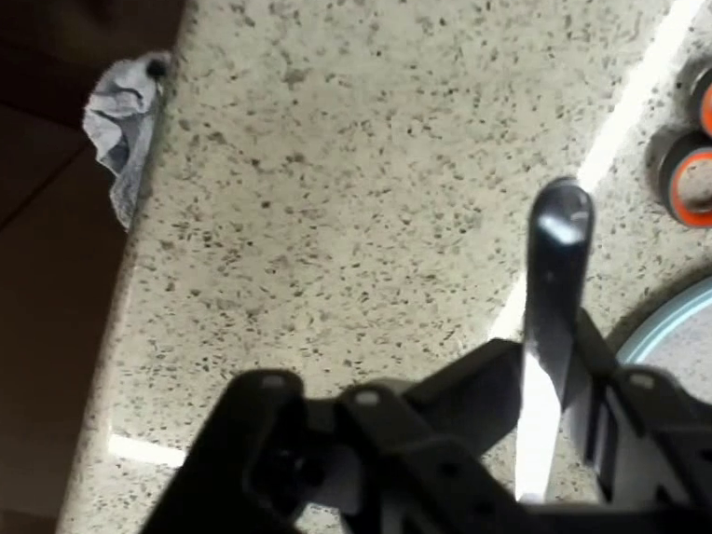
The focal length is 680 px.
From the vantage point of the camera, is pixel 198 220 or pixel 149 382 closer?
pixel 198 220

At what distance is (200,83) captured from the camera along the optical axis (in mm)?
290

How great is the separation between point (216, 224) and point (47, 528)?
0.952 ft

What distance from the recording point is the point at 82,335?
671 mm

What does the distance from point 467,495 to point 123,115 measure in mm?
359

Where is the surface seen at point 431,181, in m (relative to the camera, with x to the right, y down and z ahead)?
(0.034, -0.038, 0.305)

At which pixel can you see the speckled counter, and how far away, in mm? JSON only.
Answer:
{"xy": [333, 189], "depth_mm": 309}

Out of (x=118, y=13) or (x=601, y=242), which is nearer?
(x=601, y=242)

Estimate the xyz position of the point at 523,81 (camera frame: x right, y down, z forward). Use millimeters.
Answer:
(71, -78, 286)

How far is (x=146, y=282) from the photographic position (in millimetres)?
327

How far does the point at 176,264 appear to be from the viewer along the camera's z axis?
323mm

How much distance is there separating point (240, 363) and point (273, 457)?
0.788ft

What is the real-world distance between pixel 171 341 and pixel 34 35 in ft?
2.910

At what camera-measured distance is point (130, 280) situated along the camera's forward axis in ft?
1.074

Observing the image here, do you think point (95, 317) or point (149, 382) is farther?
point (95, 317)

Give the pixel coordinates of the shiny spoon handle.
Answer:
(559, 254)

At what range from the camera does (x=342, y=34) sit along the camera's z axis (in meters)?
0.282

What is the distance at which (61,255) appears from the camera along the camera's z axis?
77.0 cm

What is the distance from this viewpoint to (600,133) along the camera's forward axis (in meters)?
0.295
